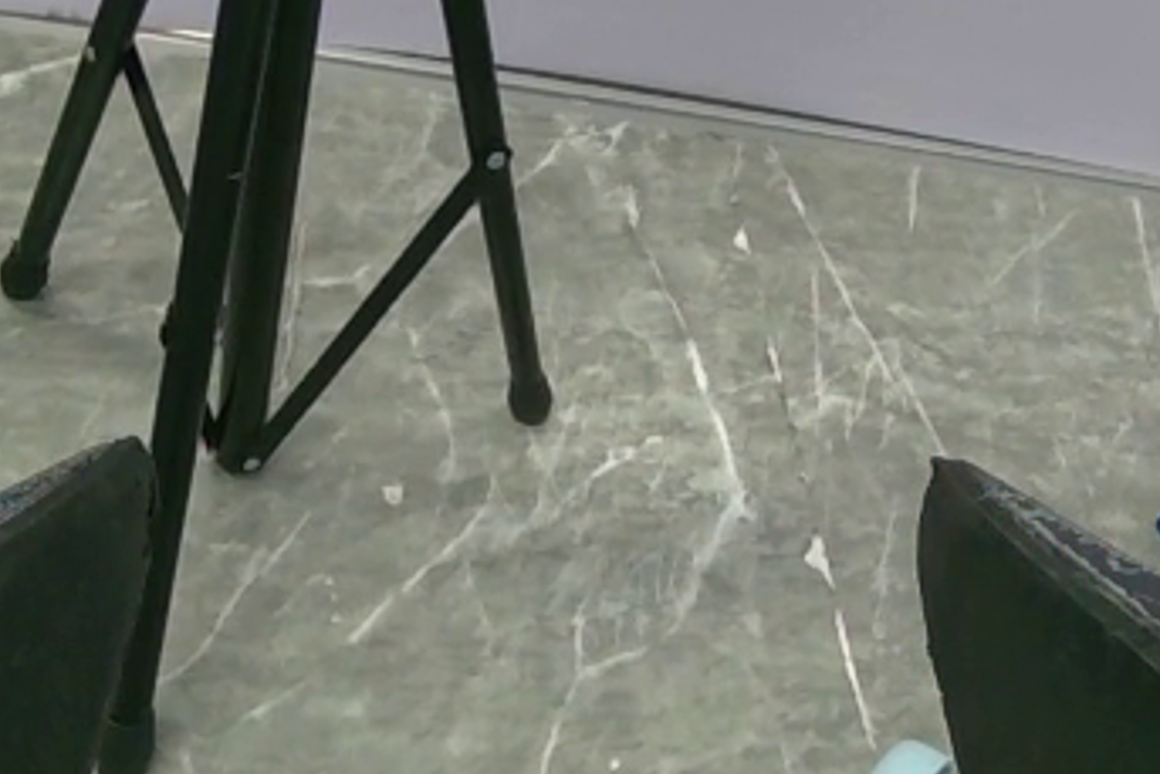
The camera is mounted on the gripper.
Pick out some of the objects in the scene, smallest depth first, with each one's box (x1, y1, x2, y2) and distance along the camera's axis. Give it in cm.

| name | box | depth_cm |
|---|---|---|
| black round object | [0, 250, 51, 301] | 53.2 |
| black round object | [507, 375, 555, 426] | 55.0 |

